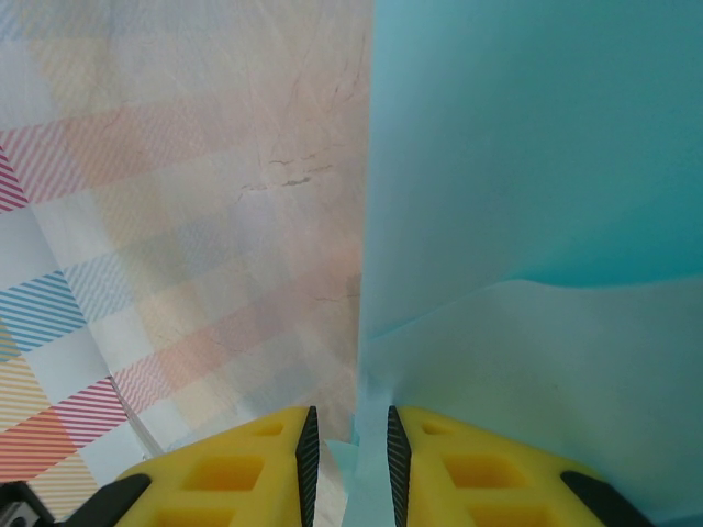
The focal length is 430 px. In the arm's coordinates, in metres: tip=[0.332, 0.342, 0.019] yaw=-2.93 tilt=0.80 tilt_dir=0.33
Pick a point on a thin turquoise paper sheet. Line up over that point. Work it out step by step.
Thin turquoise paper sheet: at (535, 148)
Where the gripper would land: (382, 403)
Error right in the picture ≈ 0.024 m
Error up in the picture ≈ 0.063 m
Picture right, in the arm's axes = (cos(yaw), sin(yaw)) = (cos(-2.93), sin(-2.93)) = (-0.978, -0.210)
Picture up, in the arm's axes = (-sin(yaw), cos(yaw)) = (0.210, -0.978)
Move = error right × picture right + error up × picture up = 0.024 × (-0.978, -0.210) + 0.063 × (0.210, -0.978) = (-0.010, -0.067) m
Goal = tip + move = (0.332, 0.342) + (-0.010, -0.067) = (0.322, 0.275) m
Length of the move = √((-0.010)² + (-0.067)²) = 0.068 m
Lined up before moving (within 0.02 m)? 0.068 ≥ 0.02, so no
